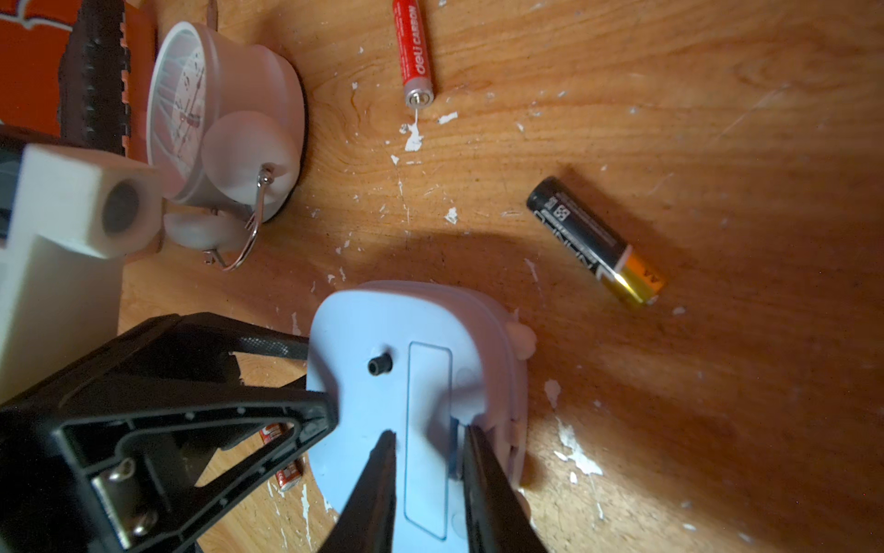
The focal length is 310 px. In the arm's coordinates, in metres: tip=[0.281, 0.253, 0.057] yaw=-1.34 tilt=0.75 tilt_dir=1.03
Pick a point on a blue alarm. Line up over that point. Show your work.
Blue alarm: at (430, 325)
Where the gripper would land: (442, 440)
Gap right in the image ≈ -0.005 m
Gap up in the image ≈ 0.034 m
Image right, in the arm's axes = (cos(yaw), sin(yaw)) = (cos(-1.34), sin(-1.34)) = (0.229, -0.973)
Image up, in the arm's axes = (-sin(yaw), cos(yaw)) = (0.973, 0.229)
Move = gap right × image right + gap up × image up = -0.005 × (0.229, -0.973) + 0.034 × (0.973, 0.229) = (0.032, 0.013) m
Goal = tip + move = (0.281, 0.253) + (0.032, 0.013) = (0.313, 0.266) m
Length of the move = √(0.032² + 0.013²) = 0.035 m
Lined up already (within 0.02 m)? 0.035 ≥ 0.02, so no
